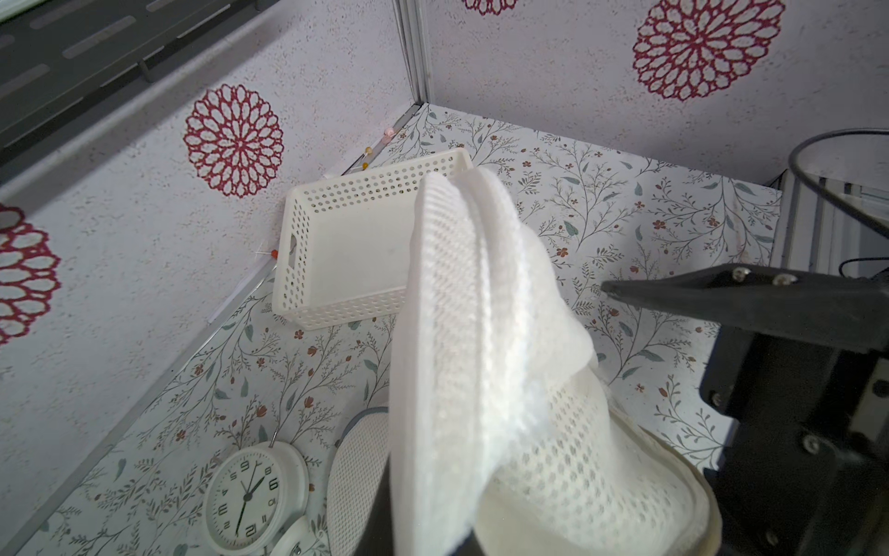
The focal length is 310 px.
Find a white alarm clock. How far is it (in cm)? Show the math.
Position in the image: (257, 493)
Edges: (205, 497), (307, 497)
Apparent size = 307 − 205 = 102 px
Real size ≈ 11.7 cm
Distance = focal length × real size / apparent size = 310 × 11.7 / 102 = 35.6 cm
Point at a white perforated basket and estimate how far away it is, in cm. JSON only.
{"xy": [341, 279], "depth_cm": 54.5}
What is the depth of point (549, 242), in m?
0.529
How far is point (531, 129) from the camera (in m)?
0.730
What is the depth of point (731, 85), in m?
0.484
